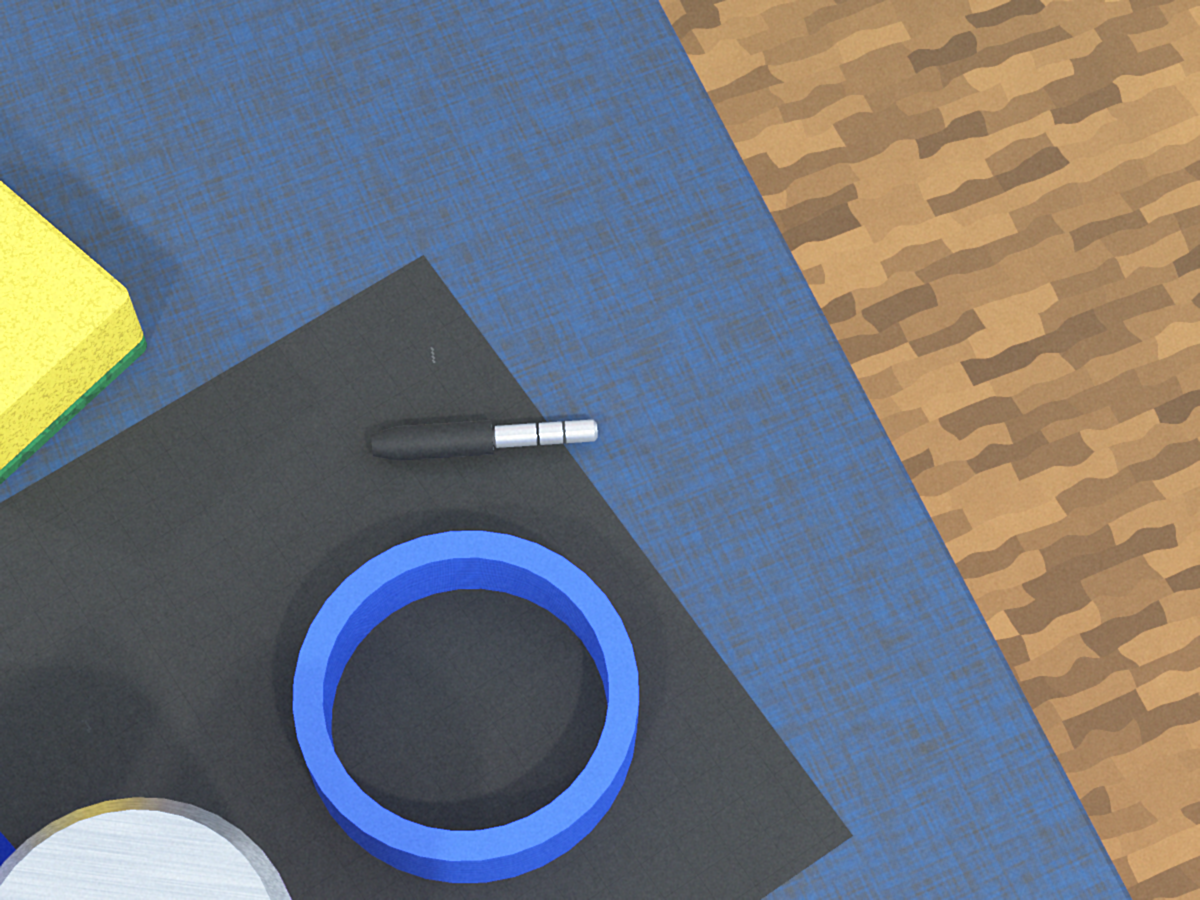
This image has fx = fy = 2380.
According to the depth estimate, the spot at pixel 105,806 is 53.0 centimeters from the camera.
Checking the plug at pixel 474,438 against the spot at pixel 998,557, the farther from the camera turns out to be the spot at pixel 998,557.
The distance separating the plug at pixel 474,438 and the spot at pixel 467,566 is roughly 4.3 centimeters.
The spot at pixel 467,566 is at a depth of 65.1 centimeters.
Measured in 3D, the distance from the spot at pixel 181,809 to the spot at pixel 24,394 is 17.0 centimeters.
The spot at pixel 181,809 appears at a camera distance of 53.0 centimeters.
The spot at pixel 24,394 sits 65.5 centimeters from the camera.
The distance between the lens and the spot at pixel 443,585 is 66.2 centimeters.
